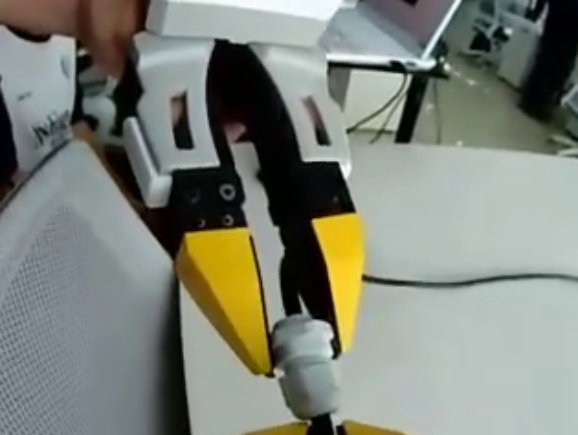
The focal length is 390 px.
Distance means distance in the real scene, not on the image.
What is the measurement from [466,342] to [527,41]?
3901 mm

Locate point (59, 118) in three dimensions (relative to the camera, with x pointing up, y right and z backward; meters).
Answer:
(0.178, -0.406, -0.587)

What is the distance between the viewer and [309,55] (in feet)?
0.56

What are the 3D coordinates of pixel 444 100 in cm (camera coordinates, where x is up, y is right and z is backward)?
(91.7, 118.4, -273.0)

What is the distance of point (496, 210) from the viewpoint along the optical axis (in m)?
0.51

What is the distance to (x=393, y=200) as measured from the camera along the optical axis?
492 millimetres

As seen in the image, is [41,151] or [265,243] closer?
[265,243]

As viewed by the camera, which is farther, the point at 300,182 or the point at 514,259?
the point at 514,259

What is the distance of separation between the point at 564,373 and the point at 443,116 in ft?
8.07

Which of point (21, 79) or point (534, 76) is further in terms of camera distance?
point (534, 76)

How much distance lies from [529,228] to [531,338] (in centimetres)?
20.4

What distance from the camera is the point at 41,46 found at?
522 millimetres

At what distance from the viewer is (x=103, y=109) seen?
0.88 meters

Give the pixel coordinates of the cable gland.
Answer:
[305, 356]

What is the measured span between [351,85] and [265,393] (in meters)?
1.86

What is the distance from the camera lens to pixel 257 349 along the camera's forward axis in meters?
0.12

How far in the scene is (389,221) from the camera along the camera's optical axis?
0.46 metres

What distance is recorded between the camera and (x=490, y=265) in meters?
0.42
